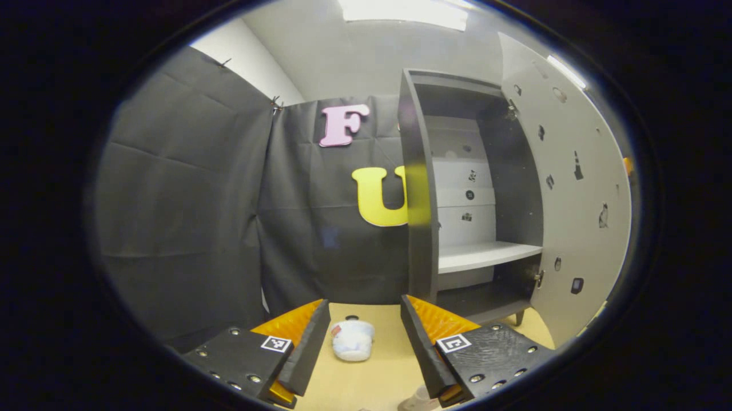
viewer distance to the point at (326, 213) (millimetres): 944
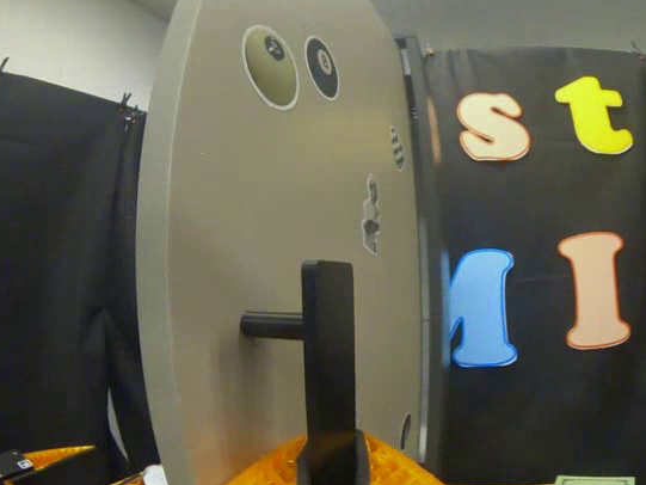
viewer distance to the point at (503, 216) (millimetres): 836
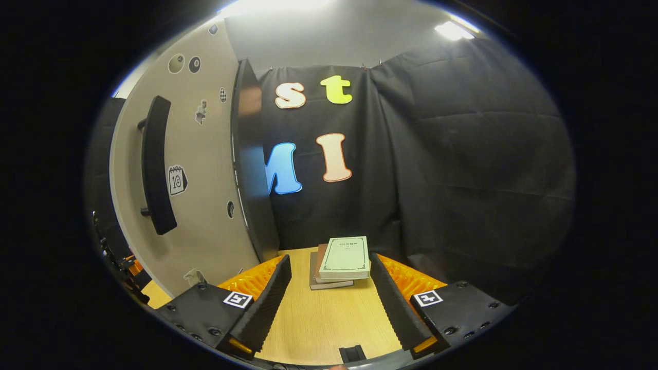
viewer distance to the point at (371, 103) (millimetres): 883
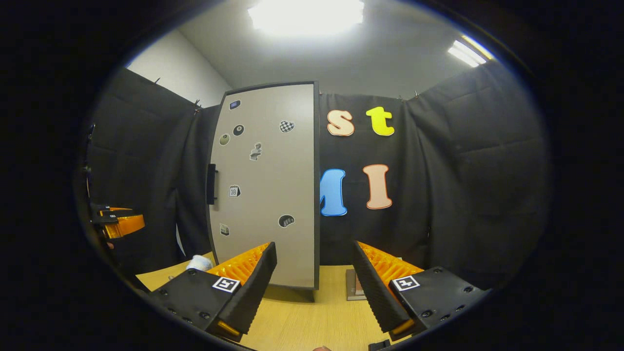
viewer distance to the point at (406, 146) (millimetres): 939
